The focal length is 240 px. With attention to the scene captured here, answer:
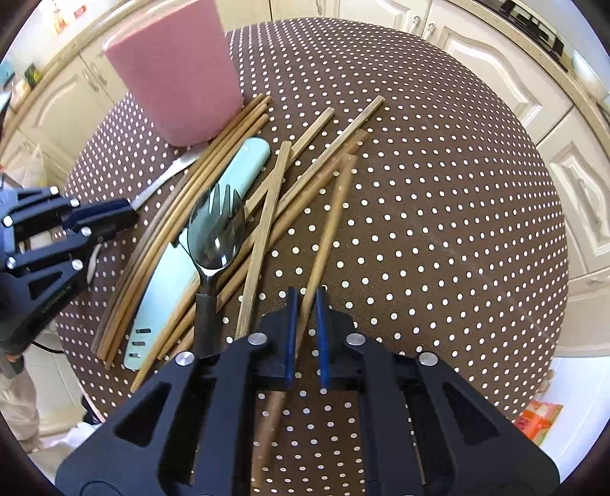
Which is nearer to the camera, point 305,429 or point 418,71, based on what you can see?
point 305,429

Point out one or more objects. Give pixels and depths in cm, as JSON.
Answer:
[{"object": "pale blue knife", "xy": [166, 284], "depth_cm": 11.1}, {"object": "black-handled spork", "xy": [215, 232], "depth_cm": 10.6}]

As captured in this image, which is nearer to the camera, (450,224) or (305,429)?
(305,429)

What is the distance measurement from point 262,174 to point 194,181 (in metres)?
0.04

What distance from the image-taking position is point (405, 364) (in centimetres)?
6.6

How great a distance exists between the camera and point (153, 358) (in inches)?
3.83

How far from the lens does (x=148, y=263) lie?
113mm

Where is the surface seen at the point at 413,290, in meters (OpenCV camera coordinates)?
(0.055, 0.028, 0.108)

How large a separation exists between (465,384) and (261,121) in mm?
168

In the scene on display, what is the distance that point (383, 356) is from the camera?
0.07m

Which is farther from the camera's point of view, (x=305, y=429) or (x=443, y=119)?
(x=443, y=119)

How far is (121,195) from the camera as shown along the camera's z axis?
129 millimetres

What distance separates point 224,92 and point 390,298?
5.87 inches

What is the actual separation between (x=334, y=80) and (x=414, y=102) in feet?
0.21

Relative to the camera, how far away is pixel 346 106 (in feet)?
0.47

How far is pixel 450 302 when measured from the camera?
4.13 inches

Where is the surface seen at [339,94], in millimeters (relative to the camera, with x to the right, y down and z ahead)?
(25, -103, 149)

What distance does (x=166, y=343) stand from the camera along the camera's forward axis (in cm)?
10.2
